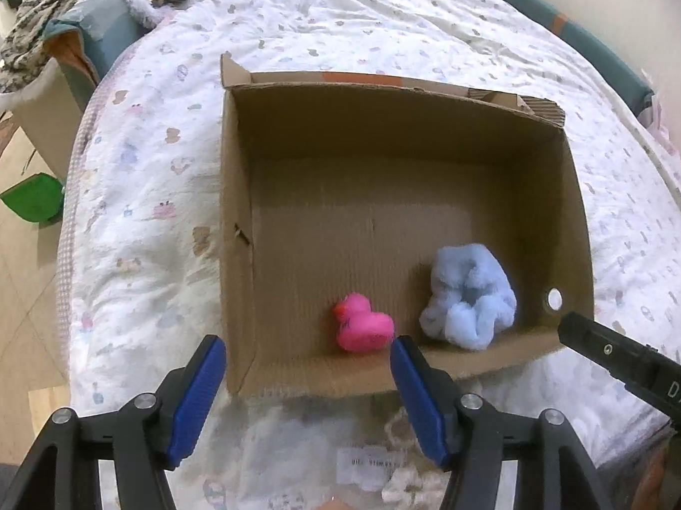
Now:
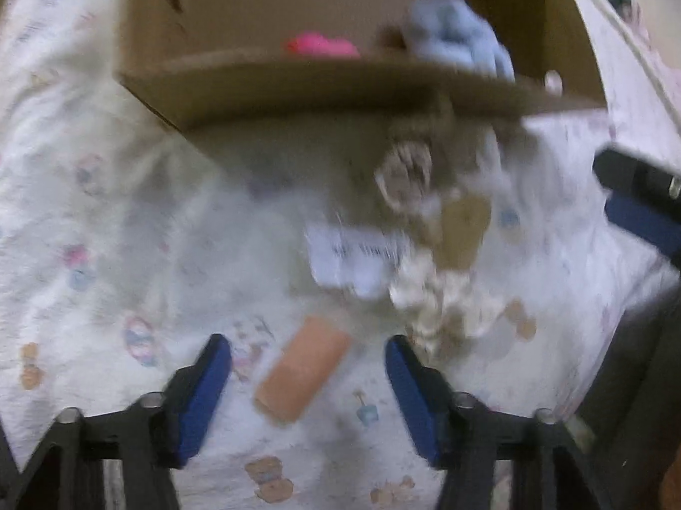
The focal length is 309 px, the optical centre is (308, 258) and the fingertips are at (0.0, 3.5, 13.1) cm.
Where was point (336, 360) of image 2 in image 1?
out of view
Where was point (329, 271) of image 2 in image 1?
[347, 475]
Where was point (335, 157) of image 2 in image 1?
[363, 400]
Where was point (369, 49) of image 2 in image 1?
[401, 293]
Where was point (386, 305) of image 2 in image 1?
[381, 492]
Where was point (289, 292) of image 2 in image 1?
[319, 482]
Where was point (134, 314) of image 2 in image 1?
[213, 478]
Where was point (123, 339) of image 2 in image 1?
[203, 490]
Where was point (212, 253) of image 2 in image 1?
[272, 456]
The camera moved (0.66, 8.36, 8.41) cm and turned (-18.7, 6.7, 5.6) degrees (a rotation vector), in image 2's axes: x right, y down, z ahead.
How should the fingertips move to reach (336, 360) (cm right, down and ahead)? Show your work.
Match in image 1: out of view, so can't triangulate
Depth ≈ 14.4 cm
Right of the camera ≈ 1.4 cm
Down from the camera ≈ 4.9 cm
Offset = (right, down, depth) - fingertips = (1.4, 4.9, 14.4) - (0.0, 3.5, 13.1) = (1.4, 1.4, 1.3) cm
Between the fingers? maybe
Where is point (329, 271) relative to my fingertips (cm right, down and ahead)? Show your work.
Match in image 1: (347, 475)
Lens distortion: too large to triangulate
Depth ≈ 14.5 cm
Right of the camera = (x - centre x) · depth / focal length = (329 - 308) · 14.5 / 309 = 1.0 cm
Down from the camera = (y - centre y) · depth / focal length = (271 - 258) · 14.5 / 309 = 0.6 cm
Offset = (right, down, depth) - fingertips = (1.0, 0.6, 14.5) - (0.0, 3.5, 13.1) = (1.0, -2.9, 1.4) cm
Between the fingers? no
